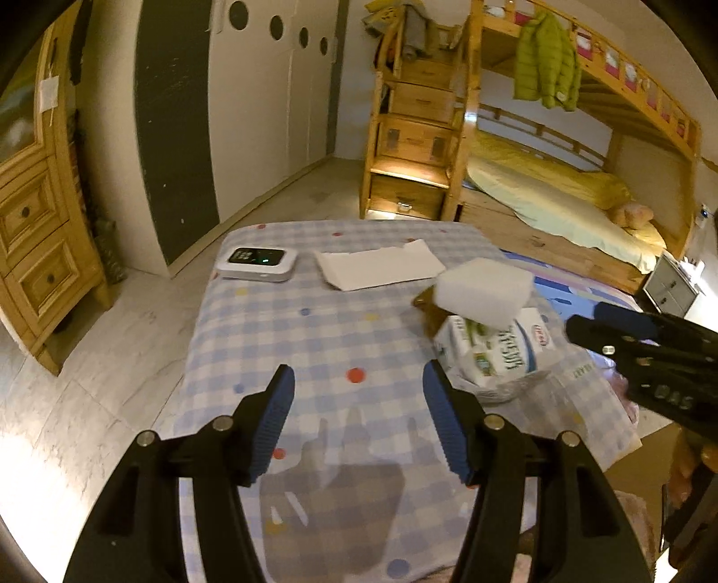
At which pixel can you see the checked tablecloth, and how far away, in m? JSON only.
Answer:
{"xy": [314, 341], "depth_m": 0.254}

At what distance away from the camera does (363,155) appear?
2.500m

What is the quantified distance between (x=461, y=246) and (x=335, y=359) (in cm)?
30.0

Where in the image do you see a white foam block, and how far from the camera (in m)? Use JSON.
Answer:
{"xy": [485, 292], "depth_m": 0.202}

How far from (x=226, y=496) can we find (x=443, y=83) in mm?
2473

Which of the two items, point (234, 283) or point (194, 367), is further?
point (234, 283)

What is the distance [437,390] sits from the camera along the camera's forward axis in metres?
0.102

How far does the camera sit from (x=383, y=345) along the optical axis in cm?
25.8

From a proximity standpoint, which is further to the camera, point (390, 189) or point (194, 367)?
point (390, 189)

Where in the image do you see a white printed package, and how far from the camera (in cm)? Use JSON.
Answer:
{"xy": [494, 354], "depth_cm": 21.2}

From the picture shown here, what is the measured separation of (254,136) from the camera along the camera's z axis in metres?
1.204

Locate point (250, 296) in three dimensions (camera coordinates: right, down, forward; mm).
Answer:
(-120, -8, 294)

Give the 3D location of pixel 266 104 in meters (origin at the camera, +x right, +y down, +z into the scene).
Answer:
(-0.510, -1.111, 1.188)

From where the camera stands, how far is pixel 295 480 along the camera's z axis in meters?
0.158

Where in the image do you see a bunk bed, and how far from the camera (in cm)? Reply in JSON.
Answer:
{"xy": [561, 202], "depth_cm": 121.7}

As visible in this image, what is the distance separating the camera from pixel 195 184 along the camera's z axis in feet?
3.045

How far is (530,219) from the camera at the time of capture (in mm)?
1177

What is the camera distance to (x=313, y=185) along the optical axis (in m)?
1.831

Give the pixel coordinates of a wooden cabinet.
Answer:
(36, 251)

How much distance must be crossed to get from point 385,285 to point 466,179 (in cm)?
116.9

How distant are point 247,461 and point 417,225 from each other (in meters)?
0.464

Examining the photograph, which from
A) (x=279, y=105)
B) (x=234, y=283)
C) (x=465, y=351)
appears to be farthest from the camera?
(x=279, y=105)
